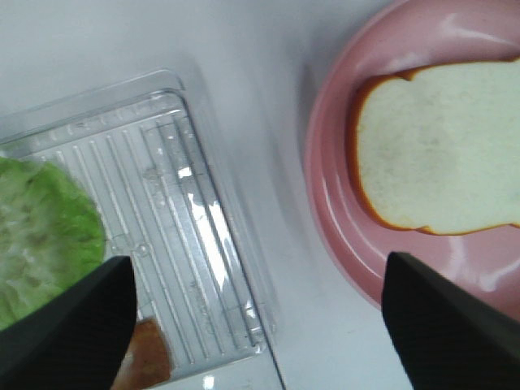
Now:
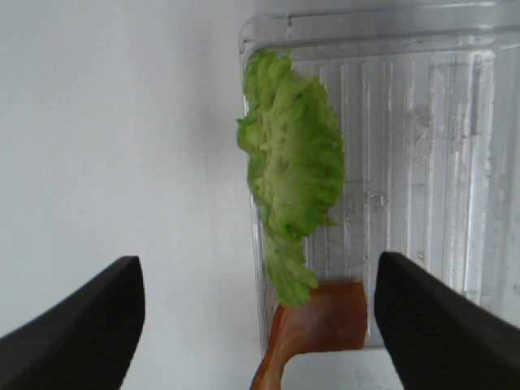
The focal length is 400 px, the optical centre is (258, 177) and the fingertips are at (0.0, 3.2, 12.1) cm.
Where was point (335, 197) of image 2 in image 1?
[99, 253]
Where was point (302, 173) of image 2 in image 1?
[64, 240]
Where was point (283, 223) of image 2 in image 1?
[60, 285]
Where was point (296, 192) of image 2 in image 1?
[64, 257]
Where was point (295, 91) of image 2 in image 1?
[26, 178]
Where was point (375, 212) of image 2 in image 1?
[143, 257]
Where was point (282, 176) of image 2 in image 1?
[42, 247]
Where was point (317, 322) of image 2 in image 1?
[129, 365]
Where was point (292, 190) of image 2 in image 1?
[60, 256]
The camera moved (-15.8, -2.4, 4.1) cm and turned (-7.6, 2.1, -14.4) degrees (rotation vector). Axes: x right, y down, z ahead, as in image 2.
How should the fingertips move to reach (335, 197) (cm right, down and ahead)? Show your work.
In image 1: (99, 253)
Lens distortion: small
Corrected for the turn = (99, 253) rotated by (7.6, -2.1, 14.4) degrees = (76, 157)
Parallax in x = 76 − 335 = -259 px
Pixels from centre = 76 − 258 = -182 px
Depth = (focal length × move right − pixels from centre × move ahead) ÷ parallax = (400 × (-15.8) − (-182) × 4.1) ÷ (-259) = (-6320 − (-746.2)) ÷ (-259) = -5573.8 ÷ (-259) = 21.5 cm
Right of the camera = (x − centre x) × depth ÷ focal length = (335 − 258) × 21.5 ÷ 400 = 4.1 cm
Down from the camera = (y − centre y) × depth ÷ focal length = (197 − 177) × 21.5 ÷ 400 = 1.1 cm
Offset = (right, down, depth) − fingertips = (4.1, 1.1, 21.5) − (0.0, 3.2, 12.1) = (4.1, -2.1, 9.4) cm
Between the fingers? no
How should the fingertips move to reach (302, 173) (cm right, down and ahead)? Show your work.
In image 1: (64, 240)
Lens distortion: small
Corrected for the turn = (64, 240) rotated by (7.6, -2.1, 14.4) degrees = (43, 135)
Parallax in x = 43 − 302 = -259 px
Pixels from centre = 43 − 258 = -215 px
Depth = (focal length × move right − pixels from centre × move ahead) ÷ parallax = (400 × (-15.8) − (-215) × 4.1) ÷ (-259) = (-6320 − (-881.5)) ÷ (-259) = -5438.5 ÷ (-259) = 21.0 cm
Right of the camera = (x − centre x) × depth ÷ focal length = (302 − 258) × 21.0 ÷ 400 = 2.3 cm
Down from the camera = (y − centre y) × depth ÷ focal length = (173 − 177) × 21.0 ÷ 400 = -0.2 cm
Offset = (right, down, depth) − fingertips = (2.3, -0.2, 21.0) − (0.0, 3.2, 12.1) = (2.3, -3.4, 8.9) cm
Between the fingers? no
